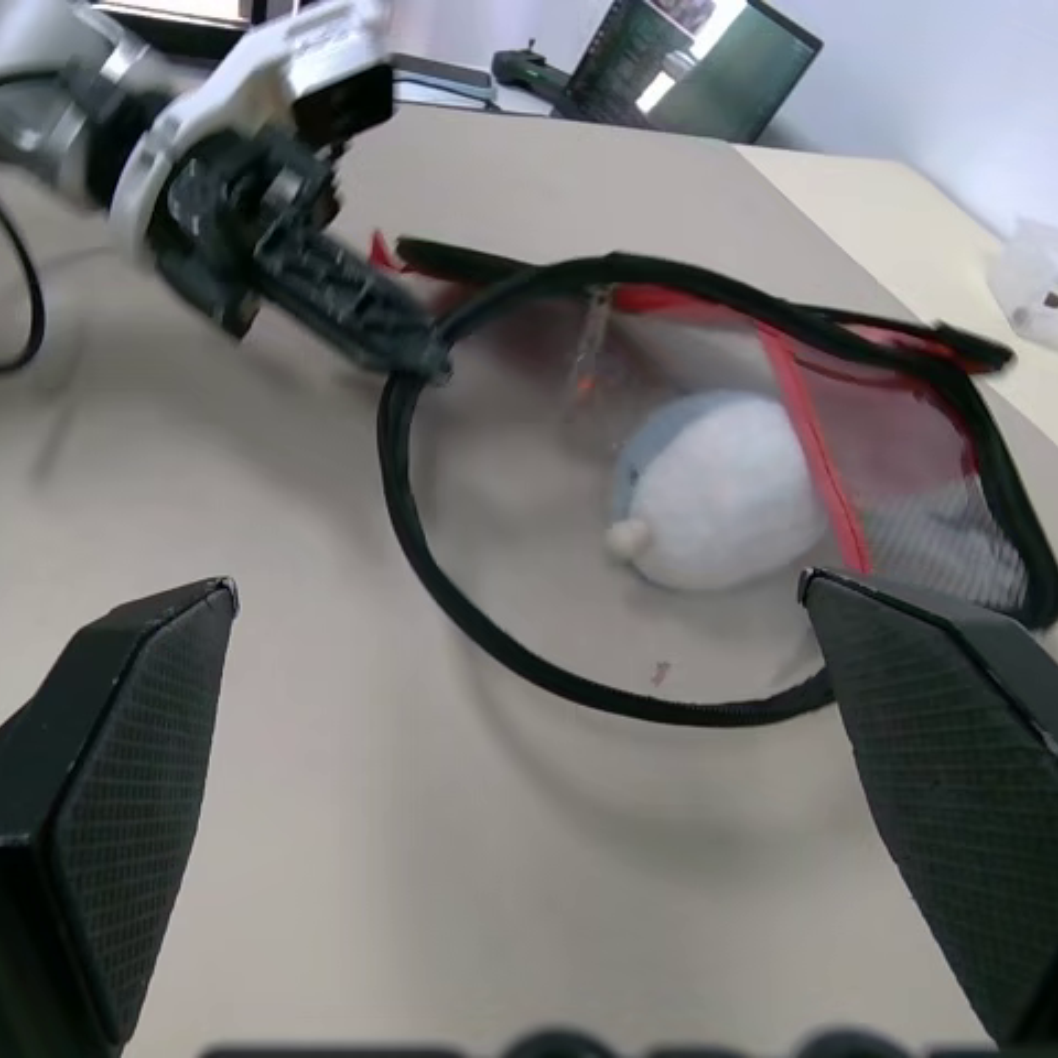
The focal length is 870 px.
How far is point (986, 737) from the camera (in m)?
0.070
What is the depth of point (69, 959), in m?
0.063
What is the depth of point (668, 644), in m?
0.319
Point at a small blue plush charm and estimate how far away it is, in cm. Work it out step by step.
Pixel: (717, 508)
Edges: (612, 525), (805, 458)
Span in the image = √((805 - 612)² + (525 - 458)²) = 204 px
Physical span ≈ 7.5 cm
Distance from the camera = focal length · physical span / span in the image = 870 · 7.5 / 204 = 32.0 cm
